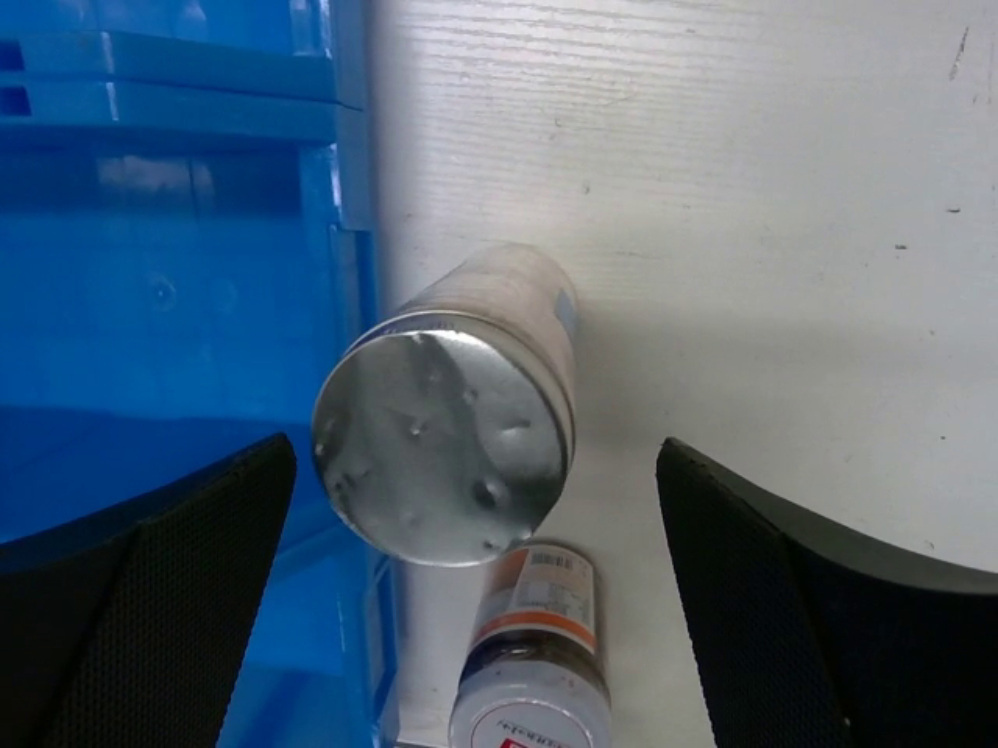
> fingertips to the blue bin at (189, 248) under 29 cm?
Yes
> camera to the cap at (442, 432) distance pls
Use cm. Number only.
12.8
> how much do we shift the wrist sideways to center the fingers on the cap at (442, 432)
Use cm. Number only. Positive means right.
-0.6
